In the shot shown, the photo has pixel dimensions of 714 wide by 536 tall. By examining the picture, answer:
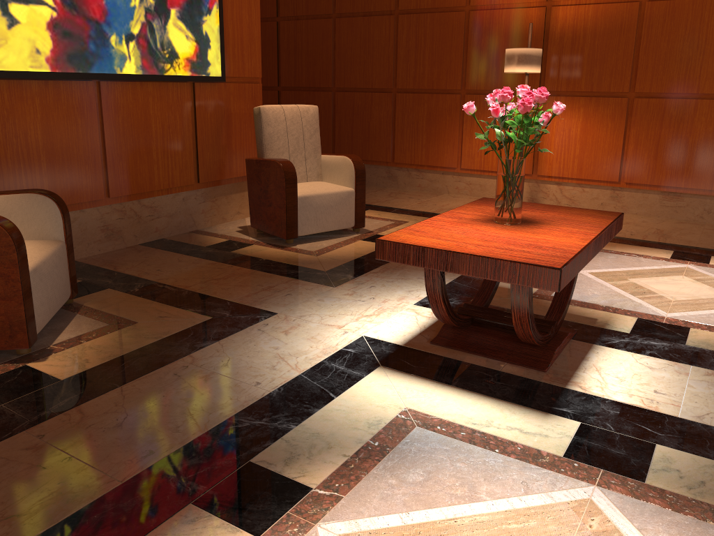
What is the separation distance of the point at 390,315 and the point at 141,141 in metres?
2.28

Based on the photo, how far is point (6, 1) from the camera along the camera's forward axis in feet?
10.9

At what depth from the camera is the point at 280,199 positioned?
4.38 metres

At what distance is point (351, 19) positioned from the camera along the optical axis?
682 cm

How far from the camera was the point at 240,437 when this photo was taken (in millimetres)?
2014

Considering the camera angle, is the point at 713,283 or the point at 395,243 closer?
the point at 395,243

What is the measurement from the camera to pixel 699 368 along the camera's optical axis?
8.42 feet

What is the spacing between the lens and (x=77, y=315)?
3044 millimetres

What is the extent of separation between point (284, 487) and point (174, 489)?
31cm

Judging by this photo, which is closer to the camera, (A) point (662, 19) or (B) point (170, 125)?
(B) point (170, 125)

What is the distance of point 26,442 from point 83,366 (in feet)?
1.80

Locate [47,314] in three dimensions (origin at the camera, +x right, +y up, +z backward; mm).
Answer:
(-1384, -317, -2758)

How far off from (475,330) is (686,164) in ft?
11.8

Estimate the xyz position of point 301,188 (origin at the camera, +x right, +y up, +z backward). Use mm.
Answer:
(-409, 406, -4554)

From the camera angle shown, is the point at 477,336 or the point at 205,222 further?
the point at 205,222

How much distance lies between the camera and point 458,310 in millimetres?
2896

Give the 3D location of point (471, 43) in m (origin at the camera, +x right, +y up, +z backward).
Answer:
(1.14, 1.99, -6.15)

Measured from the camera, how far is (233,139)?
16.4ft

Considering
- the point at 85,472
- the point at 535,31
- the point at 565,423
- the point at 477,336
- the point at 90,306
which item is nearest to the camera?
the point at 85,472

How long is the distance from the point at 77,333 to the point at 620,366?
2.39 meters

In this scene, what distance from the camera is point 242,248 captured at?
4345 millimetres

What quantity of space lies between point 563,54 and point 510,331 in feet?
12.5

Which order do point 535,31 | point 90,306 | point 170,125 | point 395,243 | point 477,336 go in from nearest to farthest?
point 395,243, point 477,336, point 90,306, point 170,125, point 535,31
